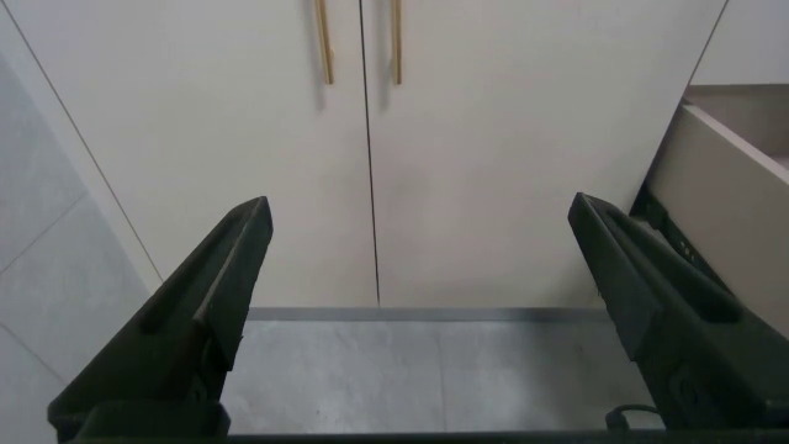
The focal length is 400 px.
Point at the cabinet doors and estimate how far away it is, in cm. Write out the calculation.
Position in the image: (493, 148)
Edge pixels: (371, 153), (654, 153)
Apparent size = 654 − 371 = 283 px
True size ≈ 41.8 cm
Depth = focal length × true size / apparent size = 400 × 41.8 / 283 = 59.1 cm
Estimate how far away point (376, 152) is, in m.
0.59
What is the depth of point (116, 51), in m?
0.48
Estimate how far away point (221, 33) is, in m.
0.47
